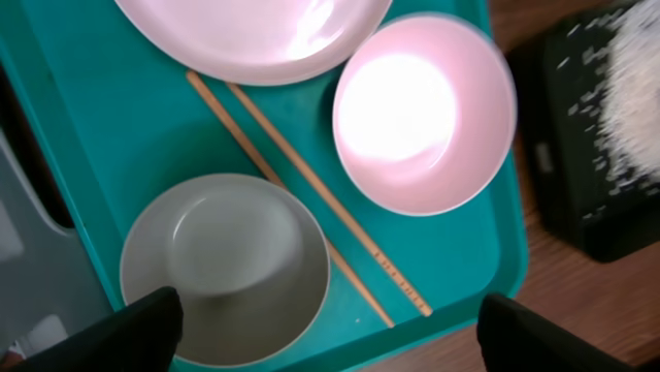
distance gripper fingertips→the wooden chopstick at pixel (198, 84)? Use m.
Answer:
Around 0.182m, I'd say.
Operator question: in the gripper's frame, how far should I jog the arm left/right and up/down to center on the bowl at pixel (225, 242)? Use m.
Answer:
You'd move 0.075m left and 0.069m down.
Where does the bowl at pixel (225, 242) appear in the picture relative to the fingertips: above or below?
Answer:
In the picture, the bowl at pixel (225, 242) is above the fingertips.
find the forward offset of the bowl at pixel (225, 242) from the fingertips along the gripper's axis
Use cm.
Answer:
Roughly 12.7cm.
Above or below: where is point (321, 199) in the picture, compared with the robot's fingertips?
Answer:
Point (321, 199) appears above the robot's fingertips in the picture.
